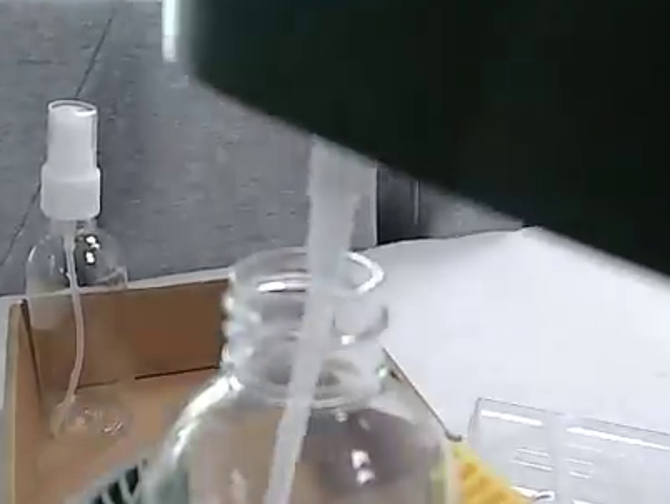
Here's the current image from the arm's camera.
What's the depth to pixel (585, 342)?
Close to 16.2 inches.

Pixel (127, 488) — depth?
Maybe 3.9 inches.

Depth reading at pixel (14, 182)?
Looks like 16.6 inches.

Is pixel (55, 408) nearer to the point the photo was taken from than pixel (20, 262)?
Yes

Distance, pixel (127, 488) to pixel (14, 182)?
14.3 inches or so.

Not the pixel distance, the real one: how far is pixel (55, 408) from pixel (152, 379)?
roughly 1.9 inches

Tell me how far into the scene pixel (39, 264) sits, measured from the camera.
That's 11.6 inches.

